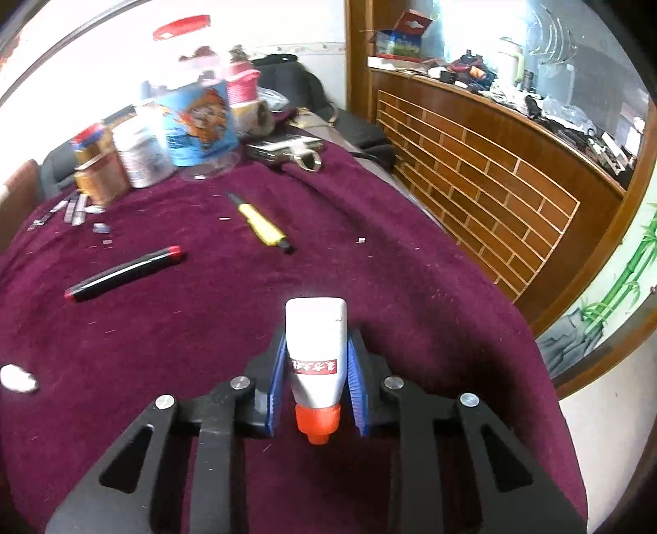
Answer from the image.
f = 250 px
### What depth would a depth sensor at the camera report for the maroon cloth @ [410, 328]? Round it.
6 inches.

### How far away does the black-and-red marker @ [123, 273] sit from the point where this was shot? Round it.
8 inches.

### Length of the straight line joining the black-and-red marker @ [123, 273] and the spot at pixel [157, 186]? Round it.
7 inches.

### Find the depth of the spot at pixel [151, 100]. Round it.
12 inches.

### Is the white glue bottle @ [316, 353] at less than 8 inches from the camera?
Yes.

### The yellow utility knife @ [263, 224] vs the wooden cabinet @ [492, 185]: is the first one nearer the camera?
Yes.

